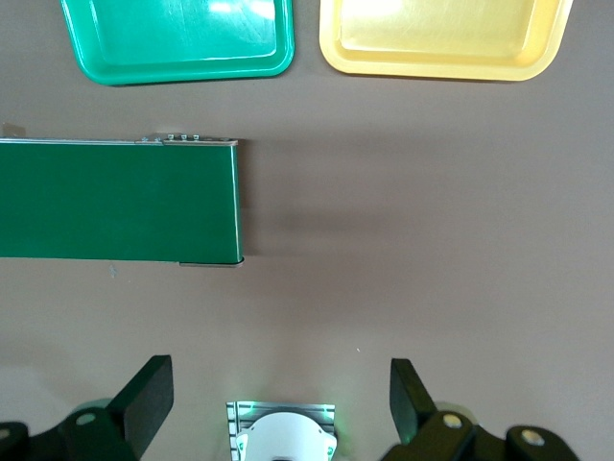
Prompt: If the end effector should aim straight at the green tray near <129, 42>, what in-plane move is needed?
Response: Left 201 millimetres, then up 252 millimetres.

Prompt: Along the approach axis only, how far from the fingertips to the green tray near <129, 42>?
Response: 308 millimetres.

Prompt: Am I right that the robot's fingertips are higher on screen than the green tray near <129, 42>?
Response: No.

